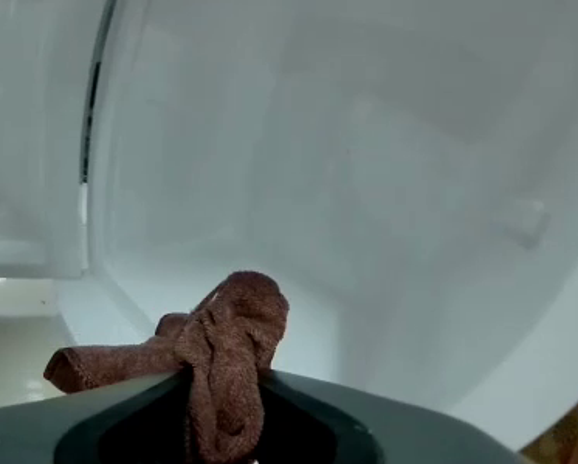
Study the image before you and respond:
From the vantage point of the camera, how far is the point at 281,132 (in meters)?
0.24

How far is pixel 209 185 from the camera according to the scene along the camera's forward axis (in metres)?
0.23

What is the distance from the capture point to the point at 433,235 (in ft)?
0.66

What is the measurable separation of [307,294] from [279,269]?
1.56 inches

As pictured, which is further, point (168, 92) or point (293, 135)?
point (293, 135)

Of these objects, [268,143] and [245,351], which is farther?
[268,143]

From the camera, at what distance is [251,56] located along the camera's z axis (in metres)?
0.20

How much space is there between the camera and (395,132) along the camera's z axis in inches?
8.03

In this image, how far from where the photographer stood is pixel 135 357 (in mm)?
80

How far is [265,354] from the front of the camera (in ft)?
0.32

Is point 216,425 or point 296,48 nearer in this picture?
point 216,425

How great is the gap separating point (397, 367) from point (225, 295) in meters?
0.20

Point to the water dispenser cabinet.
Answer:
[386,129]

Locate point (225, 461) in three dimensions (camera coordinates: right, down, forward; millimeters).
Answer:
(-18, 88, 63)

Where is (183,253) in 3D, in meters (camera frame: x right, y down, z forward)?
(-0.111, 0.022, 0.230)

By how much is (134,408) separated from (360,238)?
0.706 feet

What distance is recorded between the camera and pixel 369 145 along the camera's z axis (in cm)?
21.4

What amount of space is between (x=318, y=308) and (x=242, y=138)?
188mm
